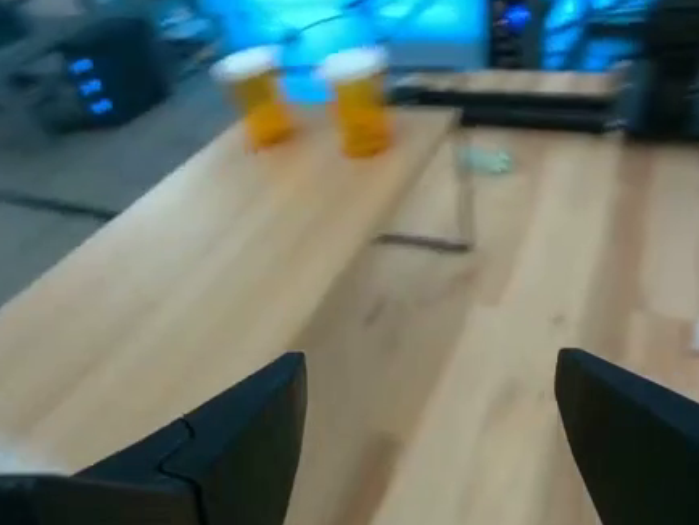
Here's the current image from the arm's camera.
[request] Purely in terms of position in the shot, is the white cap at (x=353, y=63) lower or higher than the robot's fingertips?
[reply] higher
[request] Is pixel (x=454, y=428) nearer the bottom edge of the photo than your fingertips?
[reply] yes
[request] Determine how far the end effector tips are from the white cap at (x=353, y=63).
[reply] 31.0 cm
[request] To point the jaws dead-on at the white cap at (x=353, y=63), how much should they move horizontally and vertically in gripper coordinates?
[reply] 3.1 cm to the left / 7.6 cm up
